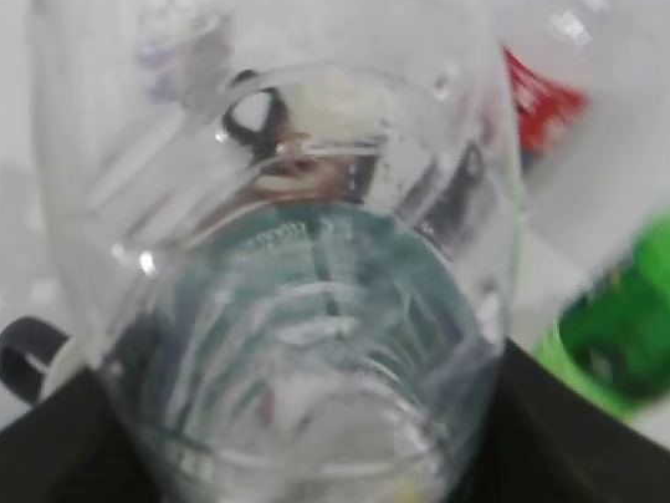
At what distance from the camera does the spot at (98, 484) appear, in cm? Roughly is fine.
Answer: 7 centimetres
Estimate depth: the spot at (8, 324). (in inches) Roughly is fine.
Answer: 11 inches
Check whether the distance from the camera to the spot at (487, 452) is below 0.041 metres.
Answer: no
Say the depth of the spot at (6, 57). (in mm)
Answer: 409 millimetres
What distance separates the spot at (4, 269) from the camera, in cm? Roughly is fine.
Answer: 30 centimetres
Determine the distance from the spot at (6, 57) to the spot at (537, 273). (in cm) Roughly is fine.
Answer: 38 centimetres
